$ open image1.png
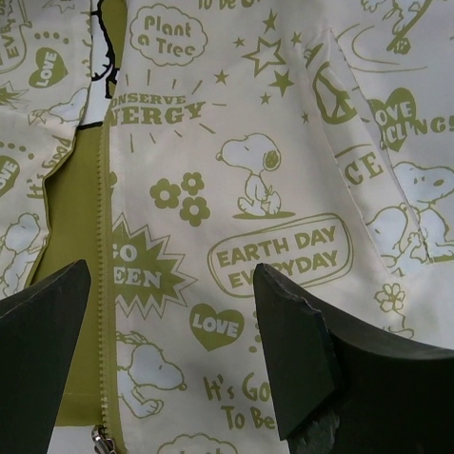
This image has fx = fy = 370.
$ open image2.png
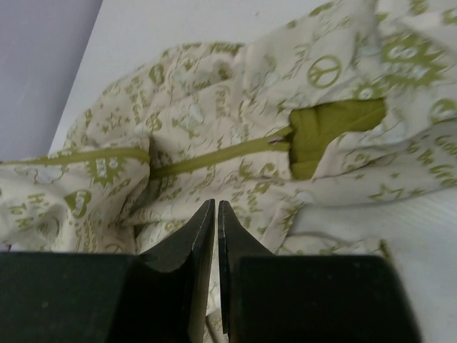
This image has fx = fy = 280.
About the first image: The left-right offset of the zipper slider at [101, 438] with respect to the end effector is four centimetres left.
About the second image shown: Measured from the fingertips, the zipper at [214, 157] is eighteen centimetres away.
